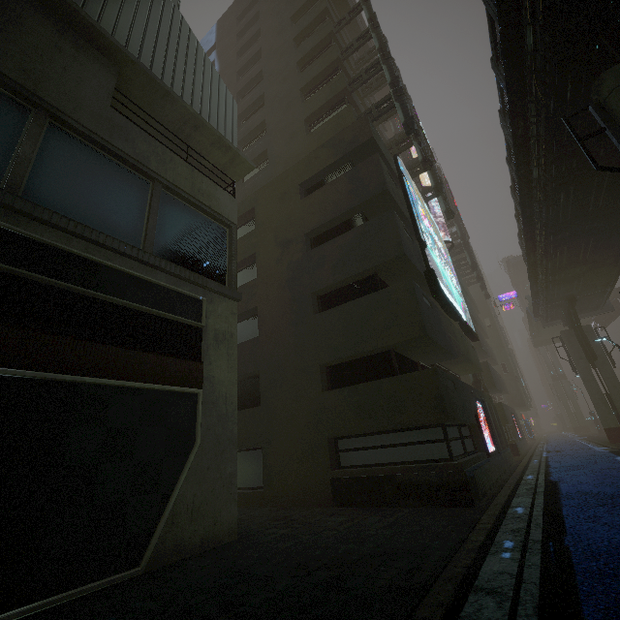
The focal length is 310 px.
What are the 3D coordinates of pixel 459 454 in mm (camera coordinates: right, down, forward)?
(4541, 4394, 9406)

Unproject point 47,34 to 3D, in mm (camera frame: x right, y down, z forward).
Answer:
(-6095, -6411, 7211)

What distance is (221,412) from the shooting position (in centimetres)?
777

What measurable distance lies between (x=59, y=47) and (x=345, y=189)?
376 inches

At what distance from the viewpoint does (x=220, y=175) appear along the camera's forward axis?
12.2 m

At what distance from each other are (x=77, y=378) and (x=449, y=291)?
583 inches

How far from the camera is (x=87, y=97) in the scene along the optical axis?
7.52m

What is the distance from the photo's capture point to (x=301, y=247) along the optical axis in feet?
45.2

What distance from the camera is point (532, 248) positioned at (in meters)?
19.4

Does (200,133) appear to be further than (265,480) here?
No

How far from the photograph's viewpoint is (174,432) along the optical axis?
22.0ft

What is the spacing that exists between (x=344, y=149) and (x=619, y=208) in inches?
553

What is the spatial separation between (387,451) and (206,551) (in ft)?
18.4

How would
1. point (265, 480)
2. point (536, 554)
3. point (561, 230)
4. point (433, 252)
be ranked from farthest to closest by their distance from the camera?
point (561, 230) → point (433, 252) → point (265, 480) → point (536, 554)

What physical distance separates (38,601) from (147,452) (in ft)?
7.41

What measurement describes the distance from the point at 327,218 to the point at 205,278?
670cm

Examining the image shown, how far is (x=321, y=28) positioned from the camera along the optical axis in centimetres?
2077

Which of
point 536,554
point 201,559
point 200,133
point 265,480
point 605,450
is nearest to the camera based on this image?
point 536,554

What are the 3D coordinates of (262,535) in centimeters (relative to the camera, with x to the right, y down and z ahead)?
(-110, 519, 714)

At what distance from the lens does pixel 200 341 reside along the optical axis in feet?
26.2

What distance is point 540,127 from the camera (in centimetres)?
1112

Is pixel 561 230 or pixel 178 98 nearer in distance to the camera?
pixel 178 98

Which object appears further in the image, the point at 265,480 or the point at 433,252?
the point at 433,252
